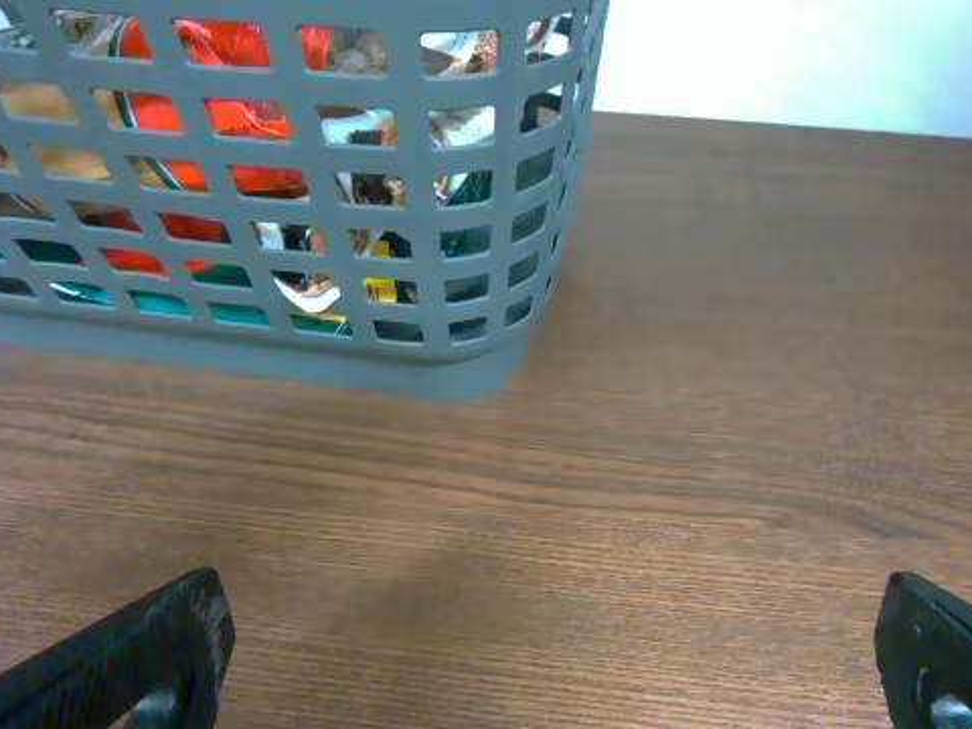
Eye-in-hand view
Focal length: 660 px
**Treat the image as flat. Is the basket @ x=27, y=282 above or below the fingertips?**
Above.

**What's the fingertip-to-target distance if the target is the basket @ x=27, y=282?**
Approx. 31 centimetres.

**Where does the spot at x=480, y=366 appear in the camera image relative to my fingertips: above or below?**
Above.

